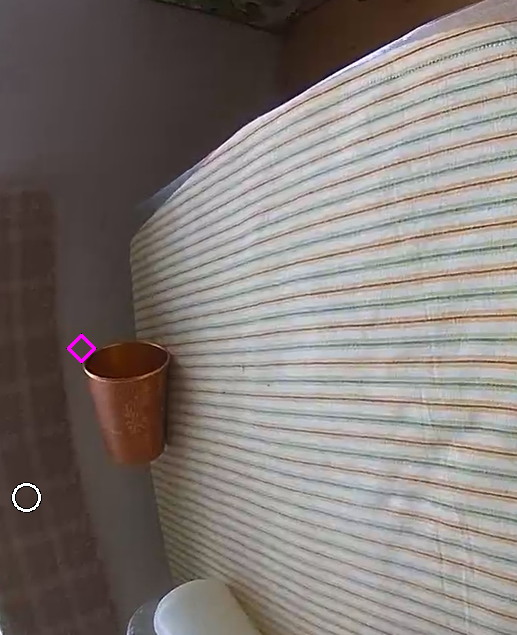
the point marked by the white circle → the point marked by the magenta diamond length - 15.8 cm
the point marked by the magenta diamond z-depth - 51.3 cm
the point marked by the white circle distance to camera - 45.3 cm
